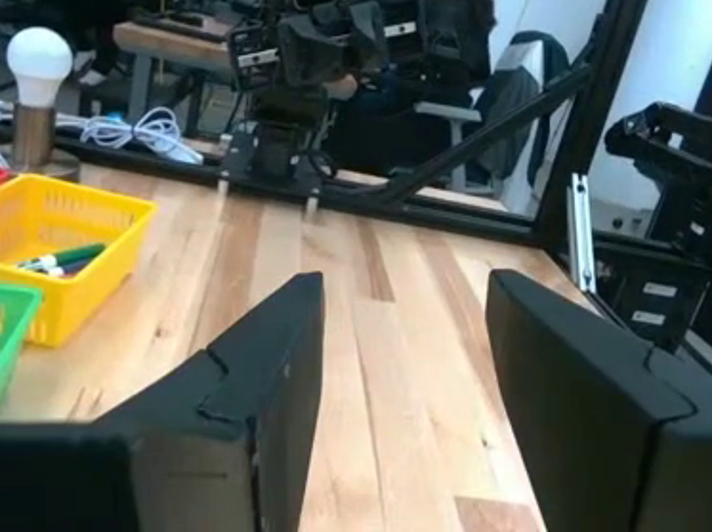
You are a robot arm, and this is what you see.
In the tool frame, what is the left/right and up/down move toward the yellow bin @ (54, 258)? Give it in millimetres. Go 235 millimetres to the left and 146 millimetres down.
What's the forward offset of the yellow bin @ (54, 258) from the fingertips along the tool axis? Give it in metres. I'd say 0.318 metres.
